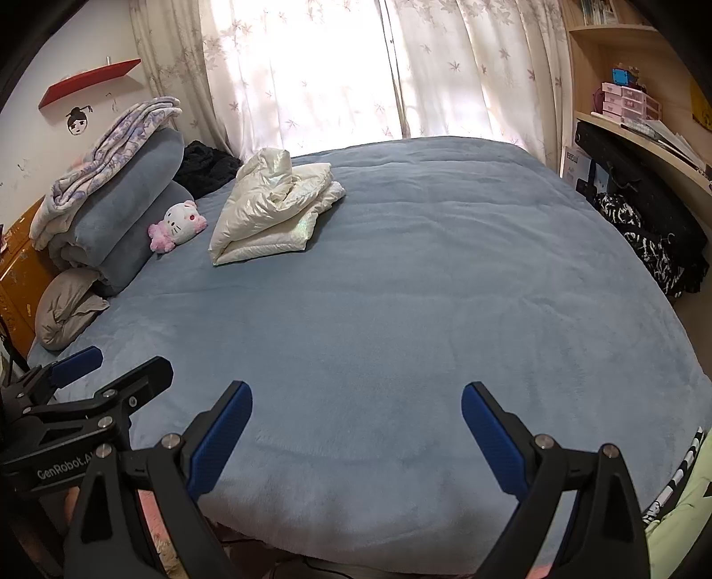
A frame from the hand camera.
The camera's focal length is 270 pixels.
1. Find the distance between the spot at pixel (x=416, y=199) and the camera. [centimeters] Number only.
61.0
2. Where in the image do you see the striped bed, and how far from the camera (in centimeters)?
Not in frame.
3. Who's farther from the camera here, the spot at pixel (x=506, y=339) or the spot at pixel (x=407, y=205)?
spot at pixel (x=407, y=205)
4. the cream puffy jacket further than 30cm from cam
Yes.
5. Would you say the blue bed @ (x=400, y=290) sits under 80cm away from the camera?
Yes.
